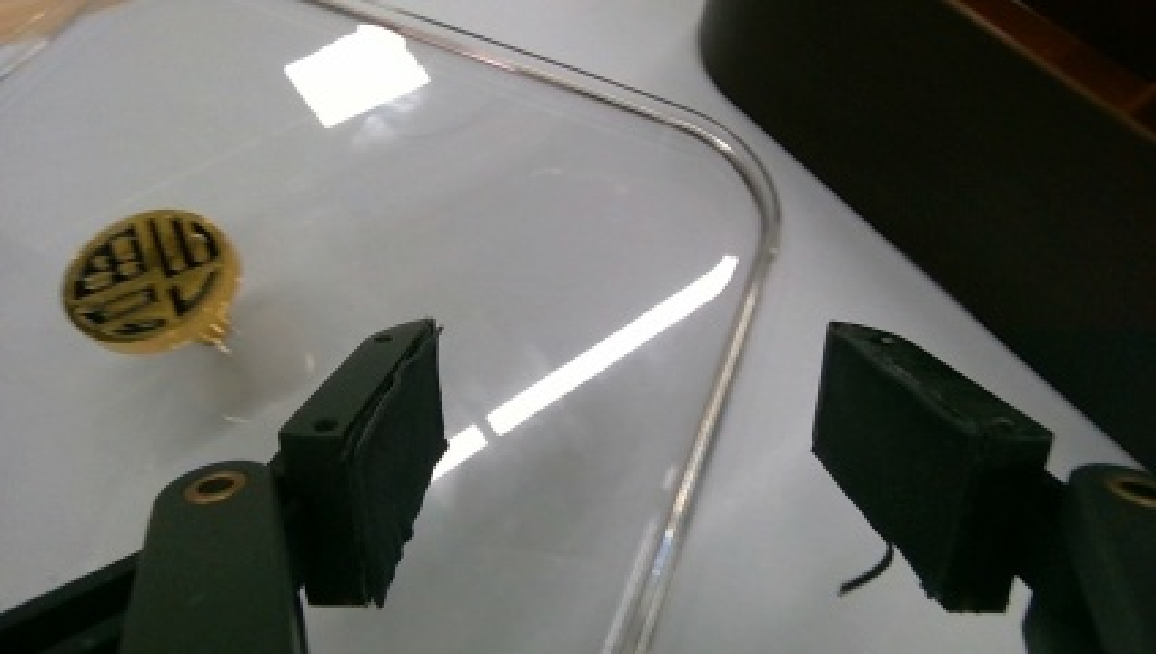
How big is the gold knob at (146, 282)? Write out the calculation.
Physical size ≈ 3.4 cm
Edge pixels: (64, 282), (238, 282)
Size in pixels = 238 - 64 = 174 px
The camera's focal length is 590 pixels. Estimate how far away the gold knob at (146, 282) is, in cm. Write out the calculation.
Distance = focal length × physical size / size in pixels = 590 × 3.4 / 174 = 11.5 cm
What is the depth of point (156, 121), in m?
0.190
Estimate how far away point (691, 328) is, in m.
0.166
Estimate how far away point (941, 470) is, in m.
0.070
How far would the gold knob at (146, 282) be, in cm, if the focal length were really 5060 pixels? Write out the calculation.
Distance = focal length × physical size / size in pixels = 5060 × 3.4 / 174 = 98.9 cm
